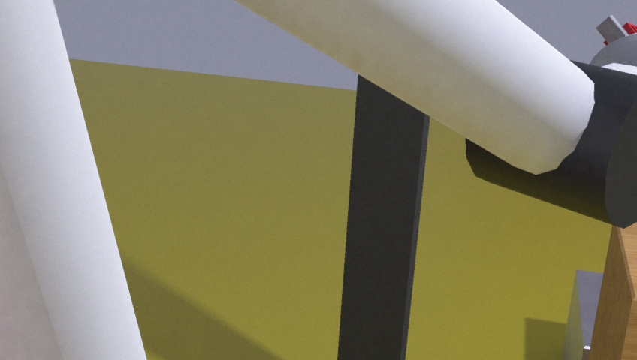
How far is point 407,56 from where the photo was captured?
0.34 metres

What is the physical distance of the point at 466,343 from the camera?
7.863ft

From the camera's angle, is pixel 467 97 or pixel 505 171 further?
pixel 505 171

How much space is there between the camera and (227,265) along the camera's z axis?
2.75 meters

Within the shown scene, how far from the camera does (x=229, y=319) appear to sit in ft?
8.04

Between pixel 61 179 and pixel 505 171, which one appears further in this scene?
pixel 505 171

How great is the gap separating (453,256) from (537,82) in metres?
2.56

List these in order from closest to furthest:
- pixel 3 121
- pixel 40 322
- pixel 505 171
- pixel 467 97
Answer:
1. pixel 3 121
2. pixel 40 322
3. pixel 467 97
4. pixel 505 171

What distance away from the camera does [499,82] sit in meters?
0.38

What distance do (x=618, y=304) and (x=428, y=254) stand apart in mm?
1522

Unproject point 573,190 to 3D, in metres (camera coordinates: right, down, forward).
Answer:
(0.121, 0.005, 0.432)

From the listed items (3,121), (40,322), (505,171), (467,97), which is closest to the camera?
(3,121)

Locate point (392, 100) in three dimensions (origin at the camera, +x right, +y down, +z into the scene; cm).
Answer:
(13.2, -14.2, 163.5)

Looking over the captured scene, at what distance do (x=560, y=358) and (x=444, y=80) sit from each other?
2.13 metres

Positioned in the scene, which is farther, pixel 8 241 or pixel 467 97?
pixel 467 97

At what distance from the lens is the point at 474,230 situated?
3.12 m

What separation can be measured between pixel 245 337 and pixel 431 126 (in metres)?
2.14

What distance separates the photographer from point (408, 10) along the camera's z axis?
0.33 m

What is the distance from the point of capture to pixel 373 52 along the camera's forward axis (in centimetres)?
33.9

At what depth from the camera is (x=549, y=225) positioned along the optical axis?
3201mm

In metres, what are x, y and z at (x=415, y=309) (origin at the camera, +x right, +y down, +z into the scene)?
(0.273, 0.363, 2.561)

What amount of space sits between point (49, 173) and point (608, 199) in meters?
0.26

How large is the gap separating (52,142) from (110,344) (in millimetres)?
76
